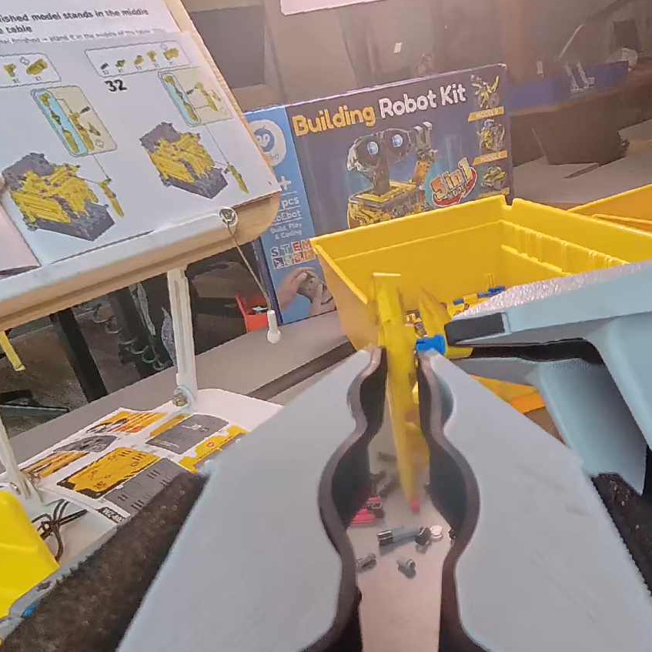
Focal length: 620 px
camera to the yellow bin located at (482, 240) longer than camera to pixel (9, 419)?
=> no
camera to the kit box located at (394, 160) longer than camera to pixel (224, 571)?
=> yes
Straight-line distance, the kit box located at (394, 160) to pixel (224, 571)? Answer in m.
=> 0.684
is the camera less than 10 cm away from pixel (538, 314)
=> no
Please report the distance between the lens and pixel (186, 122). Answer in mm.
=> 477
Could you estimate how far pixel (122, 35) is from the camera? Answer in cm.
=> 47.7
